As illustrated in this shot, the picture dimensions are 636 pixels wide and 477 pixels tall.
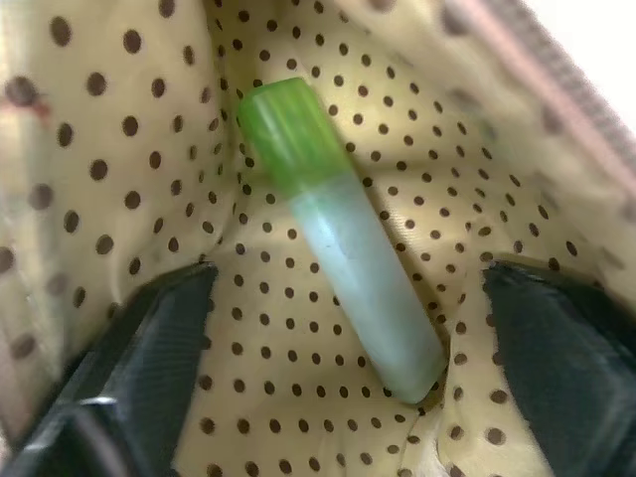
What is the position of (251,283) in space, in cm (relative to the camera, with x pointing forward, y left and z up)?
(13.0, 2.0, -1.5)

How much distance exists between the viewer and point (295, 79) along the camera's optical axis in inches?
4.72

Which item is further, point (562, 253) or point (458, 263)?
point (458, 263)

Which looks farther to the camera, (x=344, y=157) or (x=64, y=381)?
(x=344, y=157)

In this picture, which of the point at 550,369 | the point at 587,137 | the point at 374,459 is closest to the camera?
the point at 587,137

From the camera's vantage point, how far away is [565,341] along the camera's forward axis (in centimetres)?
6.5

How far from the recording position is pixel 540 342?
73 mm

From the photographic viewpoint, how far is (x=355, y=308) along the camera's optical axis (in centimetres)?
12.5

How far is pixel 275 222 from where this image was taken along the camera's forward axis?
13.6 cm

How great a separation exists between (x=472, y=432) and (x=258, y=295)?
2.85 inches

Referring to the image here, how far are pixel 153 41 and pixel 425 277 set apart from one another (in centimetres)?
10.2

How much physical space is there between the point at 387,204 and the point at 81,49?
3.74 inches

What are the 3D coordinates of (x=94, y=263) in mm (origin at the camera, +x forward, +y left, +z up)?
(71, 40, -5)

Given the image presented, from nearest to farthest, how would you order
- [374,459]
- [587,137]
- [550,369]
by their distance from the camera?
[587,137] < [550,369] < [374,459]

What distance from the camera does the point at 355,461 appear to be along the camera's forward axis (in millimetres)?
119

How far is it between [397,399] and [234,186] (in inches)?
3.47

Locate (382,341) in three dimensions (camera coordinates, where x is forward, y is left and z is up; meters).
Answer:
(0.125, -0.022, -0.033)

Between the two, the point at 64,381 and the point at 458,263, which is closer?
the point at 64,381

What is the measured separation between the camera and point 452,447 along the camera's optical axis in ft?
0.333

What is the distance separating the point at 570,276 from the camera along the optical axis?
76 mm

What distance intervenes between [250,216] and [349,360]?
0.194 ft

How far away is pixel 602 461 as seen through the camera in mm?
59
